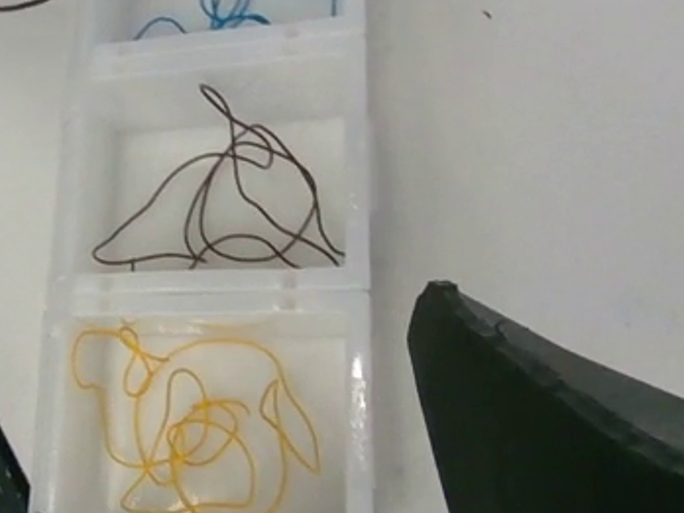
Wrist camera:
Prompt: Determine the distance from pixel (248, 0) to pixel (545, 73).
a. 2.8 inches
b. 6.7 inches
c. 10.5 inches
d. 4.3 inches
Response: b

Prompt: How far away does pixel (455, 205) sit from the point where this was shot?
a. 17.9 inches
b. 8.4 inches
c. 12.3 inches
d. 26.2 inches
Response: a

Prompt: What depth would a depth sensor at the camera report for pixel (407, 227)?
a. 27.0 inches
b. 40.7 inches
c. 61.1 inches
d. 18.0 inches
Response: d

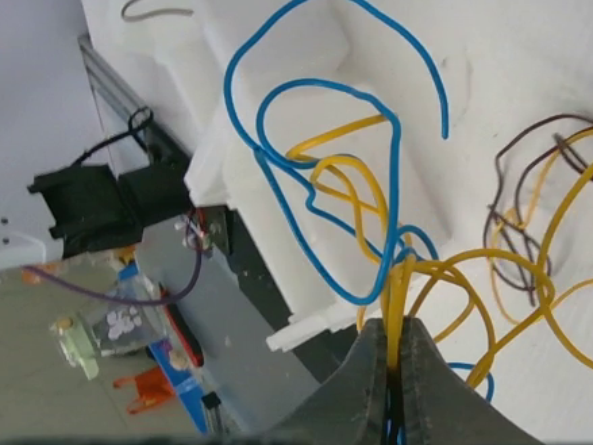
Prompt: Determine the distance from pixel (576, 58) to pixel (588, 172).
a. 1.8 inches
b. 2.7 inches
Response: a

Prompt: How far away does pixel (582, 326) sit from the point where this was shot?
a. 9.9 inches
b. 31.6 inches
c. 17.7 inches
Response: a

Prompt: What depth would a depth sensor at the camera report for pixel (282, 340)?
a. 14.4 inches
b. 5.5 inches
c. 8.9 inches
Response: a

